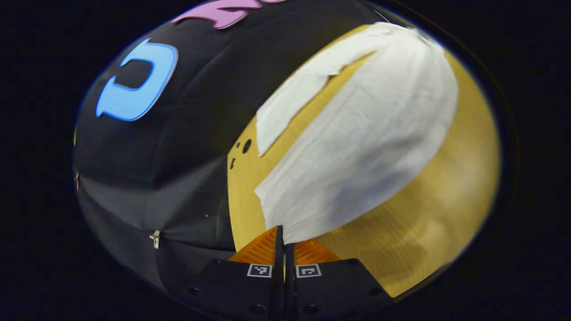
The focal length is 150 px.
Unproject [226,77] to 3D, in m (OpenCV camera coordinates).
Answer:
(-0.177, -0.292, 0.328)

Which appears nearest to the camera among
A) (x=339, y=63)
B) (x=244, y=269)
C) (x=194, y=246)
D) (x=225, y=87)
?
(x=244, y=269)

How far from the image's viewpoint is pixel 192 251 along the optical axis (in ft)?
1.325

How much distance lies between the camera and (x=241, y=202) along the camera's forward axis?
330 millimetres

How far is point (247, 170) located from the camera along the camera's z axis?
1.206ft

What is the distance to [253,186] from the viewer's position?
0.317m

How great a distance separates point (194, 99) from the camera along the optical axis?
32.2 cm

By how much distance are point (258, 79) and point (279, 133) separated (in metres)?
0.263

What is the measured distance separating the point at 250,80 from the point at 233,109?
12.6 cm

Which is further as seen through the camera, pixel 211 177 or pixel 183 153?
pixel 211 177

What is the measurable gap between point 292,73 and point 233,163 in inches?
17.14

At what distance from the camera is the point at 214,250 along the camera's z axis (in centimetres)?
47.3

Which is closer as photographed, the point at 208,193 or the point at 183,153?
the point at 183,153

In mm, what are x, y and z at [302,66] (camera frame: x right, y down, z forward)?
(62, -415, 416)

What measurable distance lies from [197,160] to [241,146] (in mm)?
204

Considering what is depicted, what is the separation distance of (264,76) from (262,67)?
4.0 centimetres

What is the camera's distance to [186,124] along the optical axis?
1.200ft

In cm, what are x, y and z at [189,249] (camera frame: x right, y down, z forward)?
(-41.7, 42.4, 40.0)

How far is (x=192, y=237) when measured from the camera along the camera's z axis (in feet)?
1.487

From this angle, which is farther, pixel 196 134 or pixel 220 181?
pixel 220 181

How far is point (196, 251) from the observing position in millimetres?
418

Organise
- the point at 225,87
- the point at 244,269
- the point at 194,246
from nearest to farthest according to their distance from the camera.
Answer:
the point at 244,269 < the point at 225,87 < the point at 194,246

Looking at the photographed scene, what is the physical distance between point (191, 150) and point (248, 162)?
26.3cm
